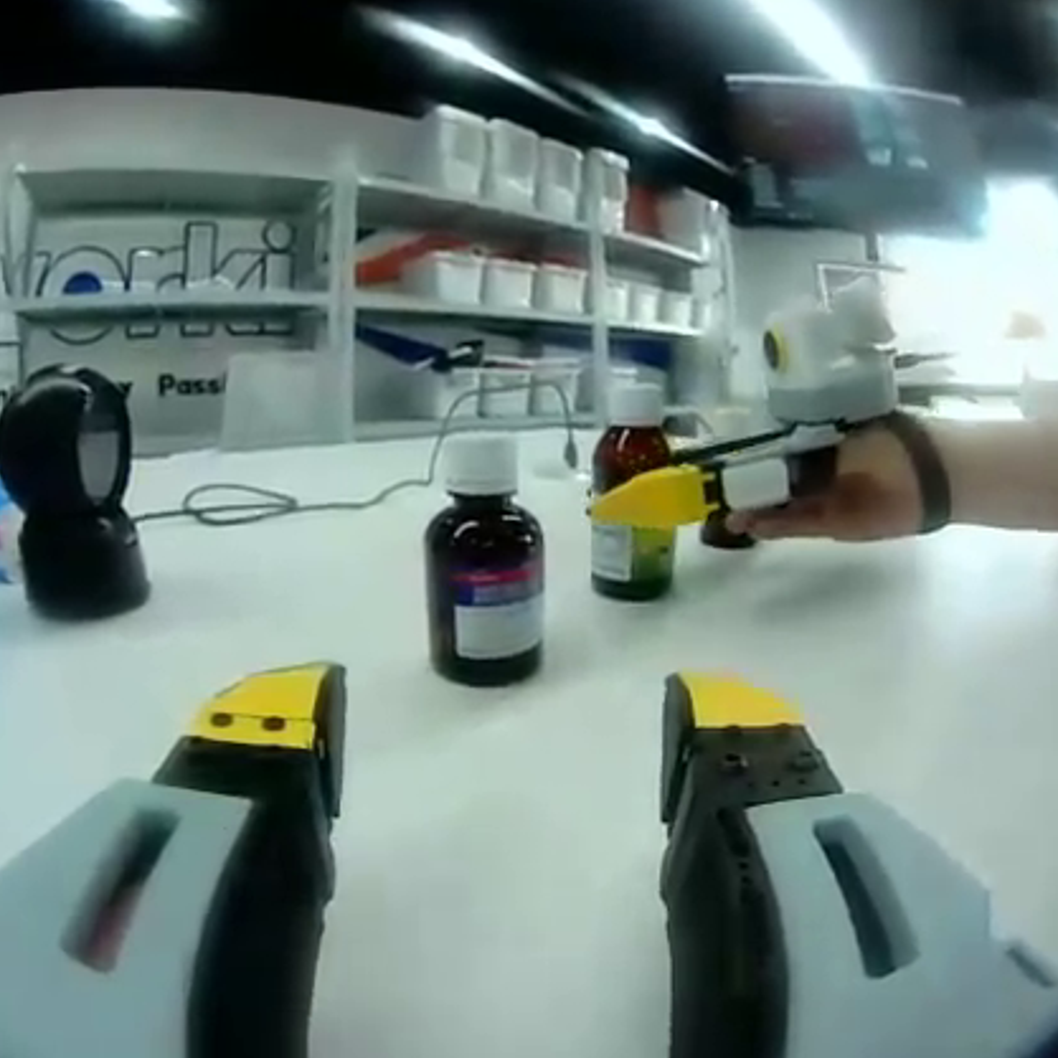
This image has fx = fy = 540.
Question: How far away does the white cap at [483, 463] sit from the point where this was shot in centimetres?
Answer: Approximately 22.1 cm.

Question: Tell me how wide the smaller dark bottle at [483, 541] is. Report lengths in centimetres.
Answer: Looks like 4.7 cm.

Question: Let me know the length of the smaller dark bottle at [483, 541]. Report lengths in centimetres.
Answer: Around 10.7 cm, longest side.

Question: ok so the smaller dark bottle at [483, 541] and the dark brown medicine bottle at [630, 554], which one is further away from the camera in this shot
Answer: The dark brown medicine bottle is deeper.

